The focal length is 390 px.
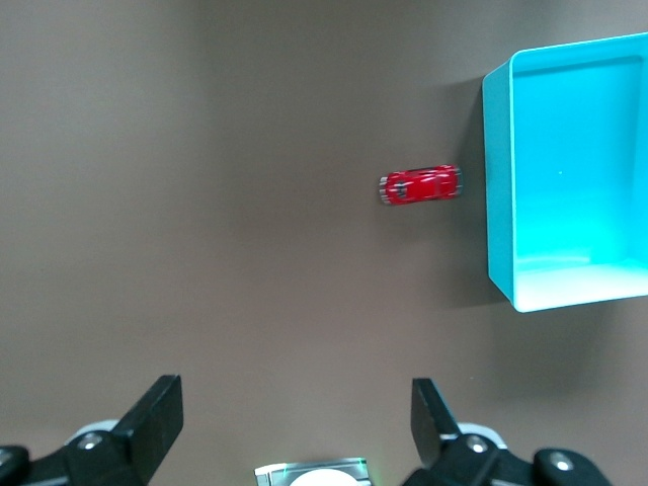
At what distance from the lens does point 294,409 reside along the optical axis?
2.160ft

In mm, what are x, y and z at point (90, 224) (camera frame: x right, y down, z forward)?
(-345, -30, 569)

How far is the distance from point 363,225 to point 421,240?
92 millimetres

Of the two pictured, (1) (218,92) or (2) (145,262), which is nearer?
(1) (218,92)

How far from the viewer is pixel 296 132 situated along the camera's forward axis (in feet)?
1.796

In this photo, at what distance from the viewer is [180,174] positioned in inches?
21.90

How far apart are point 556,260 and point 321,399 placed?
438mm

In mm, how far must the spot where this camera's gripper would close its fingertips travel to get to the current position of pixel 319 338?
472

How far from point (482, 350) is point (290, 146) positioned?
44.9 cm

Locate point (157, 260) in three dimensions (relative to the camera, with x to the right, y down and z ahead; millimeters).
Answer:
(-254, 24, 586)

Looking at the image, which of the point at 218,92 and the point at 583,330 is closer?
the point at 218,92

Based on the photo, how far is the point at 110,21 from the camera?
50.5 centimetres

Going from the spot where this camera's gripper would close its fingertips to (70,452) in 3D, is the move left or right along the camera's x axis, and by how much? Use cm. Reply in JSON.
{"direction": "left", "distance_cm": 5.6}

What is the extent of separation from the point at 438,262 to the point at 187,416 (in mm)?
486

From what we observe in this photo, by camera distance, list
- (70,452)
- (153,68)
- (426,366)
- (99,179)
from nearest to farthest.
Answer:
(70,452), (153,68), (99,179), (426,366)

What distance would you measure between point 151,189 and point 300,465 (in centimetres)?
52.7

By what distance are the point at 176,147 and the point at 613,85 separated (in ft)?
2.028

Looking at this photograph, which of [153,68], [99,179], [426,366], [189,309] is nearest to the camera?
[153,68]

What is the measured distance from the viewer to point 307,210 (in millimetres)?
575

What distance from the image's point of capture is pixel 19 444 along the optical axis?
65.7 cm

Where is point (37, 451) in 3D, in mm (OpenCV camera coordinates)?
(-491, 351, 662)

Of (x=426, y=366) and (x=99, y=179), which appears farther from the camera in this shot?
(x=426, y=366)

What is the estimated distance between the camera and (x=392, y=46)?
0.524 metres

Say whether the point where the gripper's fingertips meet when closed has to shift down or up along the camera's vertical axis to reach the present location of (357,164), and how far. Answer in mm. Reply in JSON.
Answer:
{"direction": "up", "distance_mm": 175}

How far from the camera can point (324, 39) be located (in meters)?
0.519

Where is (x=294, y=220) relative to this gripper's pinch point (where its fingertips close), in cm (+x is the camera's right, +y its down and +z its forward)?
(-3.7, -9.6, 41.5)

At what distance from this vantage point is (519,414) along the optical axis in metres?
0.676
